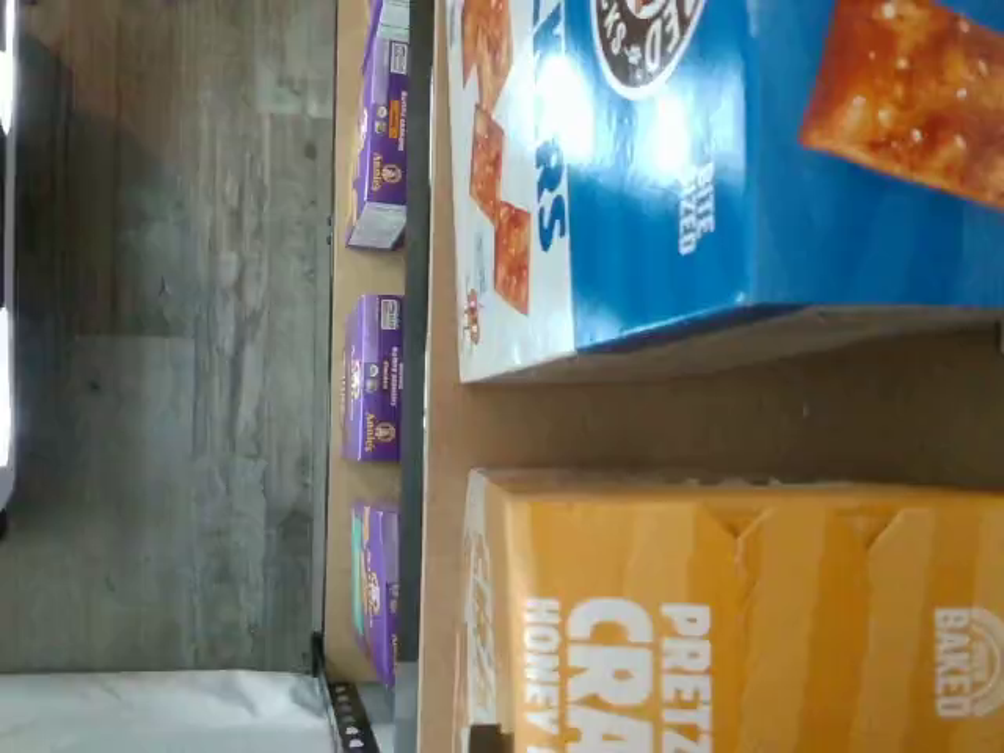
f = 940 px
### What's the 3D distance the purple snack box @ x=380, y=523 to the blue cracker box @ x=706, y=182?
approximately 672 mm

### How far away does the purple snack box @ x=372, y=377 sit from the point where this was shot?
approximately 775 mm

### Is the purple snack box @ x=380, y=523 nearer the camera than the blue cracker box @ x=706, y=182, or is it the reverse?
the blue cracker box

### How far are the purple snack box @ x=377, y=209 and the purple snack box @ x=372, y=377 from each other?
approximately 150 mm

